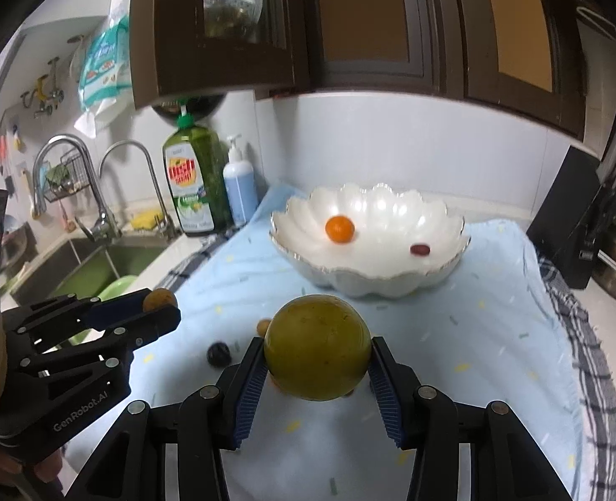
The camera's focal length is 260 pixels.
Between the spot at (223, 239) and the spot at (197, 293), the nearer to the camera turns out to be the spot at (197, 293).
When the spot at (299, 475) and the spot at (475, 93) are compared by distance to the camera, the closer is the spot at (299, 475).
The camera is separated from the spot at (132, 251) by 0.588 m.
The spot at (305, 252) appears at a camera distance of 0.392 m.
